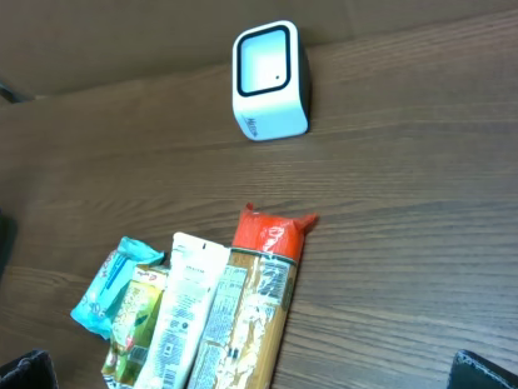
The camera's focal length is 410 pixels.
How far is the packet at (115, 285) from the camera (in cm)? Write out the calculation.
Real size ≈ 12.8 cm
Edges: (86, 328), (144, 244)
Size in the image = √((144 - 86)² + (328 - 244)²) = 102 px
Distance = focal length × real size / size in the image = 410 × 12.8 / 102 = 51.5 cm
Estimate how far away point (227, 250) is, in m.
0.48
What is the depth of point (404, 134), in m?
0.46
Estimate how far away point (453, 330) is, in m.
0.35
